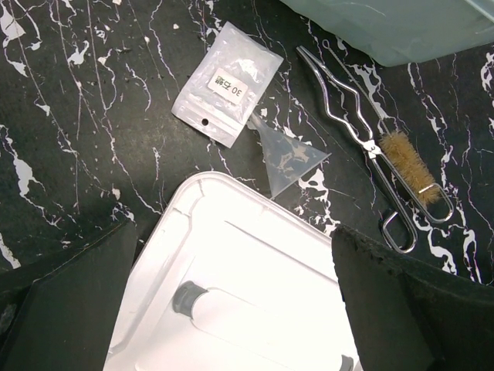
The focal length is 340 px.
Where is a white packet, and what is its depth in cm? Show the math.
Position in the image: (222, 90)
Edges: (198, 130), (255, 42)
Apparent span = sqrt((255 - 198)^2 + (130 - 42)^2) = 105 px
Physical span: about 9.3 cm
Depth = focal length * physical span / apparent span = 340 * 9.3 / 105 = 30.1 cm
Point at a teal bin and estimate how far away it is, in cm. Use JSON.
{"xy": [407, 31], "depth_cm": 25.4}
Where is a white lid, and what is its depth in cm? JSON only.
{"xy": [229, 243], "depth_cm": 29.5}
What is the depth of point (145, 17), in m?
0.270
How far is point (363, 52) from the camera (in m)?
0.325
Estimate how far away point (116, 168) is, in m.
0.270
